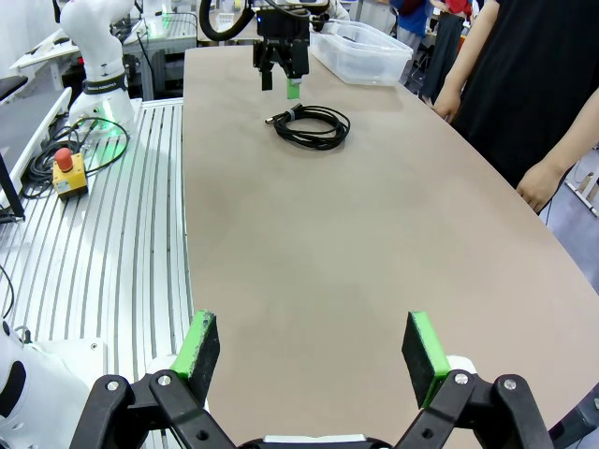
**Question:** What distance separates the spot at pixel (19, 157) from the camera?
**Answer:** 615 mm

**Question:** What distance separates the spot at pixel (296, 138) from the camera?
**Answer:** 570 mm

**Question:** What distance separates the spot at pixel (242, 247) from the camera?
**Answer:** 397 mm

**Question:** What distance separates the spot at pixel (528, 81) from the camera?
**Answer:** 617 mm

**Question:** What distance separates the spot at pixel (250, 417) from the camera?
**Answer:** 261 mm

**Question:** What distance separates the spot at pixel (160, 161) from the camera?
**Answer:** 744 mm

